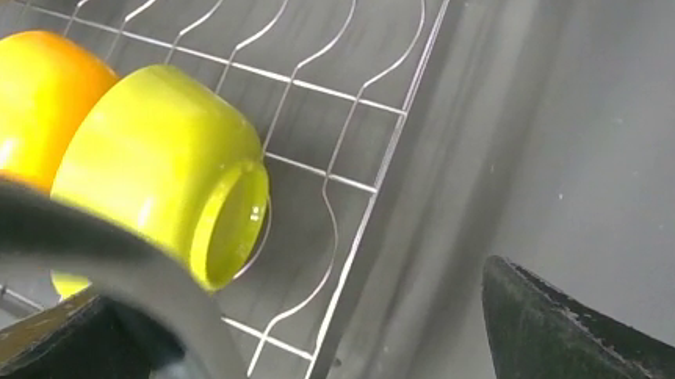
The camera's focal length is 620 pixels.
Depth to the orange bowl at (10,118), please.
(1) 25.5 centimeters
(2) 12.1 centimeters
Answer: 1
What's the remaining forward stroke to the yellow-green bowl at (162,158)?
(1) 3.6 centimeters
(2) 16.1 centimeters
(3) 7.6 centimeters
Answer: 3
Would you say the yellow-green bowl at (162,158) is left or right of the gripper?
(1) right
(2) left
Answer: 2
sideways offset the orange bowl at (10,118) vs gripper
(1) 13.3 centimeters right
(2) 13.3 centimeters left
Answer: 2
